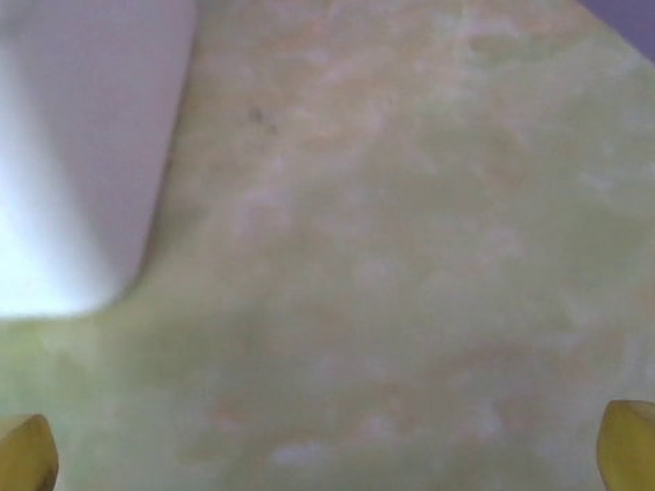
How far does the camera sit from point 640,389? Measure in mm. 159 millimetres
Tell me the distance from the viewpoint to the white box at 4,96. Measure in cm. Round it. 10 centimetres
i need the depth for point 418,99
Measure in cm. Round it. 24 centimetres
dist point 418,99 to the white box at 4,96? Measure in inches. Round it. 7 inches
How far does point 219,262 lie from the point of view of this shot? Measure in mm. 188 millimetres
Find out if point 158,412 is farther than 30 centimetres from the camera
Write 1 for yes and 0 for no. 0
